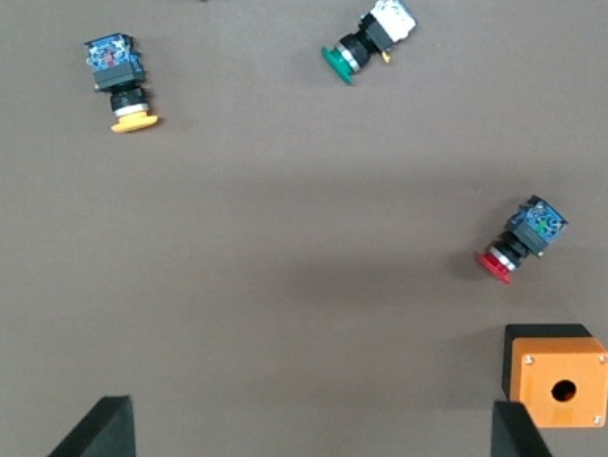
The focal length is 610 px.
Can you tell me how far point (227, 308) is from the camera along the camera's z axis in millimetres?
592

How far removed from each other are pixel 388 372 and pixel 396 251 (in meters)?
0.123

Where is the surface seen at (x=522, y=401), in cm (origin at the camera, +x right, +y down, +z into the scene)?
(19.1, 15.1, 52.7)

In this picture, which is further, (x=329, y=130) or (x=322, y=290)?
(x=322, y=290)

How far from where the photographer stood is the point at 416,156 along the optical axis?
53.9cm

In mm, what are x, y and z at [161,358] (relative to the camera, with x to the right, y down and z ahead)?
(-136, 125, 612)

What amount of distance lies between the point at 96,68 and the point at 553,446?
21.91 inches

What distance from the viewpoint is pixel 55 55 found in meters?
0.545

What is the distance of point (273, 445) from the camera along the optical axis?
627 millimetres

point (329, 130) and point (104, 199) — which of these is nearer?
point (329, 130)

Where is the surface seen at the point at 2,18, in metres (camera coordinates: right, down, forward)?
(-0.261, -0.183, 0.540)

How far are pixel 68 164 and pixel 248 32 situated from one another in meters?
0.204

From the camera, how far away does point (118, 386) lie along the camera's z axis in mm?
624

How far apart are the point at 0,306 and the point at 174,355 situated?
0.171 meters

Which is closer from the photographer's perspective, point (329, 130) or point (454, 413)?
point (329, 130)

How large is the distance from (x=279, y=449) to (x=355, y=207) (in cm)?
26.1

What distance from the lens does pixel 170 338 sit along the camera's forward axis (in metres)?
0.605

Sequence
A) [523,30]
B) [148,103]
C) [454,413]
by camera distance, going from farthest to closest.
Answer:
[454,413]
[148,103]
[523,30]

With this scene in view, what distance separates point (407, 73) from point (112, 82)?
24.9 cm

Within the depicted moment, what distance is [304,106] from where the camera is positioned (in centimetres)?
53.6

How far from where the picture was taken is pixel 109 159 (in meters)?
0.565

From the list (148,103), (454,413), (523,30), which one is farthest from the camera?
(454,413)

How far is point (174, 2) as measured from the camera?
52.4cm
